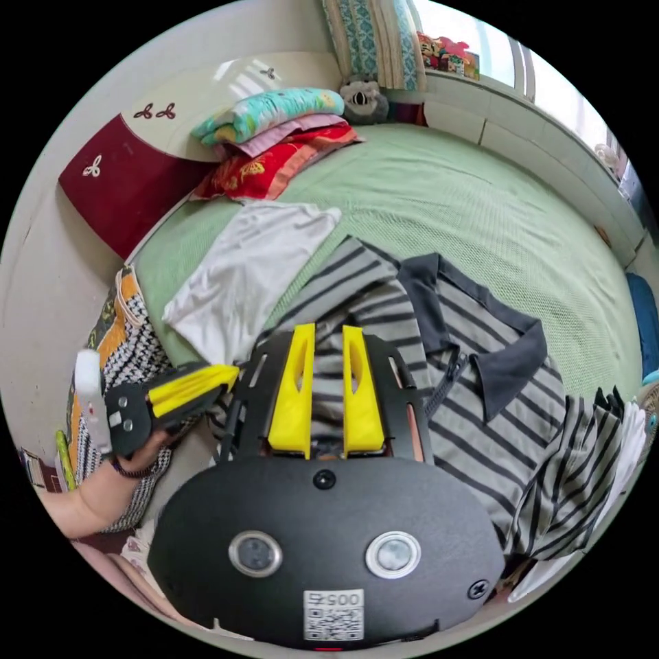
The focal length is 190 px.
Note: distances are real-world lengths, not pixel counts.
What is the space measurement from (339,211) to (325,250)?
10.9cm

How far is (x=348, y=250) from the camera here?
347 mm

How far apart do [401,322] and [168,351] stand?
0.553 metres

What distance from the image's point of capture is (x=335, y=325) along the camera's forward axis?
0.305 meters

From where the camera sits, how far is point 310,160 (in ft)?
1.861

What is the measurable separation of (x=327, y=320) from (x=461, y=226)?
0.403 metres

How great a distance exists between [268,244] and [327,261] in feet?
0.475

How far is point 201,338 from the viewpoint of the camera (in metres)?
0.353

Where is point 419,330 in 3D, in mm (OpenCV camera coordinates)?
(138, -3, 283)

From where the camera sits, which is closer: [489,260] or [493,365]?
[493,365]

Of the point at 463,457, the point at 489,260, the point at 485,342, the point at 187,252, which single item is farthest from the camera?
the point at 187,252

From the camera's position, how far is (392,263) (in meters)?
0.332

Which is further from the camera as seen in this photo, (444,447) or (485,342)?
(485,342)

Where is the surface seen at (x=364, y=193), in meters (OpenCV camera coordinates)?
(0.091, -0.390, 0.454)

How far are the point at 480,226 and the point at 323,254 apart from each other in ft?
1.337

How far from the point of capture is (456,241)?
1.127ft

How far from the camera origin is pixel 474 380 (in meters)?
0.242

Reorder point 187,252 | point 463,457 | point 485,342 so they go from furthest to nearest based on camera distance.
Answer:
point 187,252
point 485,342
point 463,457

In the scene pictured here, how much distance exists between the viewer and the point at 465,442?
0.218m

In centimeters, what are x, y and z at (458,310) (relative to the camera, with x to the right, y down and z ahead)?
(21.9, -3.7, 28.8)

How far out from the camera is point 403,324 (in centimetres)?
28.4

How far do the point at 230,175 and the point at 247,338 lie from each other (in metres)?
0.683
